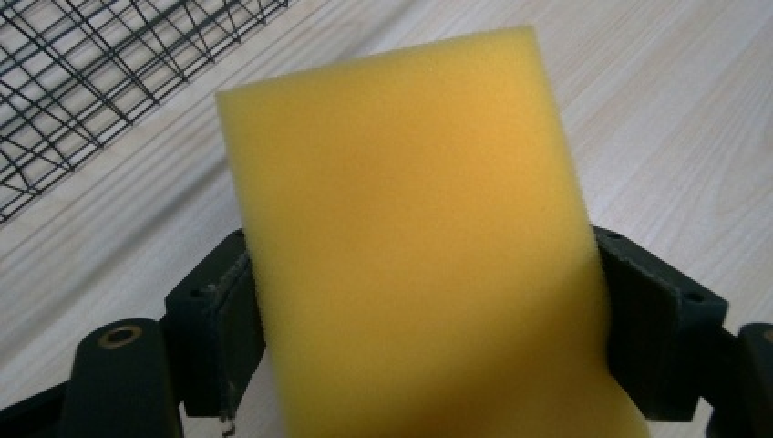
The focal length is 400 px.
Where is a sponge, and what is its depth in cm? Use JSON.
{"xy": [414, 247], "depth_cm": 7.5}
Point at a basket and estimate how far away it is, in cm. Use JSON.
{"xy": [101, 81], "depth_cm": 15.4}
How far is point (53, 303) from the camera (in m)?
0.138
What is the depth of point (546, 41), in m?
0.179
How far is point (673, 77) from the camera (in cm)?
18.3
